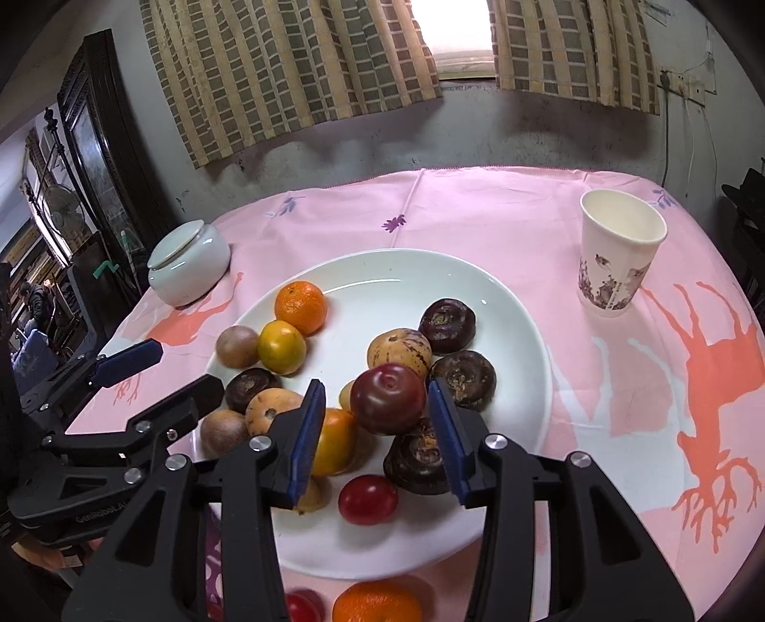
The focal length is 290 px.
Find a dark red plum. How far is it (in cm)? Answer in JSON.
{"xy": [387, 405], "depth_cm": 14.0}
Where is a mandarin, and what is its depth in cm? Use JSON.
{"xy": [301, 306], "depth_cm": 23.1}
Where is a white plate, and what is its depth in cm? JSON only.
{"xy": [383, 297], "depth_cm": 25.2}
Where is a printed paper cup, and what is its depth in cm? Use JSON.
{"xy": [619, 254], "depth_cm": 14.0}
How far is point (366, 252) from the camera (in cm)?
26.7
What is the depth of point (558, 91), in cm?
43.5
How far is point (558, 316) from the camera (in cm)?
19.9
